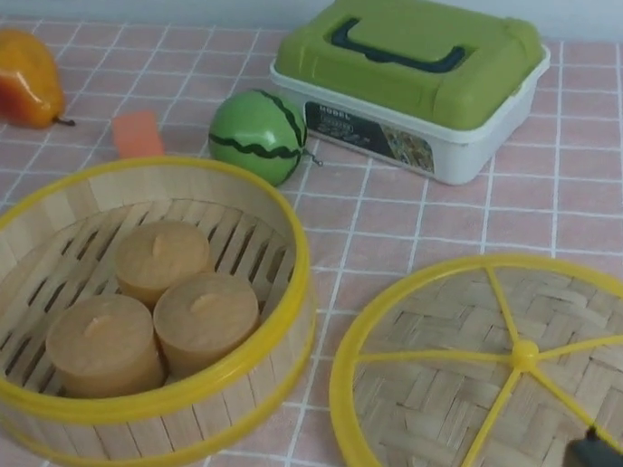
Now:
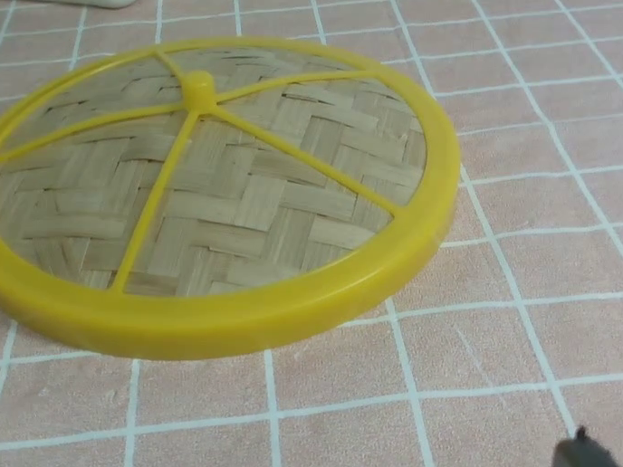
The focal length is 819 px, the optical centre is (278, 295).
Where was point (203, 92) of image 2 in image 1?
[527, 358]
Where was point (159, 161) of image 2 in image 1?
[485, 408]
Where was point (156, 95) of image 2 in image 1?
[487, 335]
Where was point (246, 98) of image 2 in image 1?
[559, 355]
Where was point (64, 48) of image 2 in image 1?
[409, 224]
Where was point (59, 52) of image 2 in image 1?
[404, 227]
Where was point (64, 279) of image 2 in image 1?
out of view
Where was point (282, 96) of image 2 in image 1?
[589, 360]
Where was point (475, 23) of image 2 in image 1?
out of view
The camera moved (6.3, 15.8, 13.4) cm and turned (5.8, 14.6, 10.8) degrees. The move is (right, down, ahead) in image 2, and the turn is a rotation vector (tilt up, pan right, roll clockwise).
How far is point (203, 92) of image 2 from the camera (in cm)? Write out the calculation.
Same point in image 1: (527, 358)
Lens distortion: small
Corrected for the turn = (527, 358) rotated by (-5.8, -14.6, -10.8) degrees = (328, 410)
Parallax in y = 410 - 92 = 318 px
Pixels from centre = 410 - 295 = 115 px
Depth = (focal length * move down - pixels from centre * move ahead) / parallax = (819 * 15.8 - 115 * 13.4) / 318 = (12940.2 - 1541) / 318 = 11399.2 / 318 = 35.8 cm
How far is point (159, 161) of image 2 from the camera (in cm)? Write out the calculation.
Same point in image 1: (485, 408)
Lens distortion: small
Corrected for the turn = (485, 408) rotated by (-5.8, -14.6, -10.8) degrees = (300, 468)
Parallax in y = 468 - 161 = 307 px
Pixels from centre = 468 - 295 = 173 px
Depth = (focal length * move down - pixels from centre * move ahead) / parallax = (819 * 15.8 - 173 * 13.4) / 307 = (12940.2 - 2318.2) / 307 = 10622 / 307 = 34.6 cm
